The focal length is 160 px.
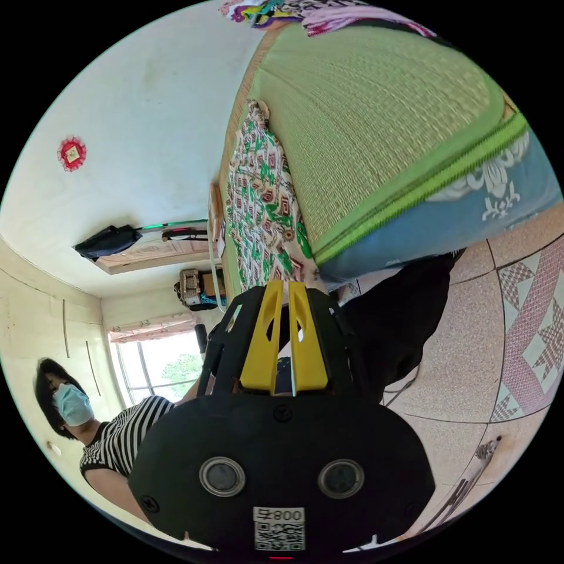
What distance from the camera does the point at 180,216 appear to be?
1.270 m

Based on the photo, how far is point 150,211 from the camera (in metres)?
1.048

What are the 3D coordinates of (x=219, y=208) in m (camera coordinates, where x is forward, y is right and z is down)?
(0.975, -0.429, -0.521)

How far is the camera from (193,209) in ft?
4.115

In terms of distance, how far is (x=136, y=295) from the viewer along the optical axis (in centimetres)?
250.8

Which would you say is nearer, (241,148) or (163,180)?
(241,148)

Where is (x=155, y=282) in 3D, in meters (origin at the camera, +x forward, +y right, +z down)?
(2.476, -2.337, -0.095)

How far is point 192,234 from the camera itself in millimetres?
1438

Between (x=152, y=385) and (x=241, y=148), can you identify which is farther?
(x=152, y=385)

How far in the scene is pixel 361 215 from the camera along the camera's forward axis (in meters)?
0.151

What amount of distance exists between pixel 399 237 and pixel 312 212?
12.9cm

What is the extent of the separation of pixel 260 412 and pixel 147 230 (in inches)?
74.07

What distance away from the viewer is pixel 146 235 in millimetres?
1285

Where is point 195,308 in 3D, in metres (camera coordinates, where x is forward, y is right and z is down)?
(2.803, -1.654, 0.384)

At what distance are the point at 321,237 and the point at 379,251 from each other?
8.4 centimetres

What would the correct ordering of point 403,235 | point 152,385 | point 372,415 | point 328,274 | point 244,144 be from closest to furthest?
point 372,415 → point 403,235 → point 328,274 → point 244,144 → point 152,385

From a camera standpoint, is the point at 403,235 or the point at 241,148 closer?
the point at 403,235

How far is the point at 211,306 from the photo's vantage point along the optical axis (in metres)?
2.982

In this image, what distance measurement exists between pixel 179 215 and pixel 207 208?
0.289 m

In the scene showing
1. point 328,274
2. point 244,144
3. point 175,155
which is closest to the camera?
point 328,274

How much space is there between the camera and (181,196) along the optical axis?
1.054 meters

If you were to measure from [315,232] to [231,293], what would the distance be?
94.1cm

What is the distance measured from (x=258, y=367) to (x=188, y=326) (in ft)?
11.275
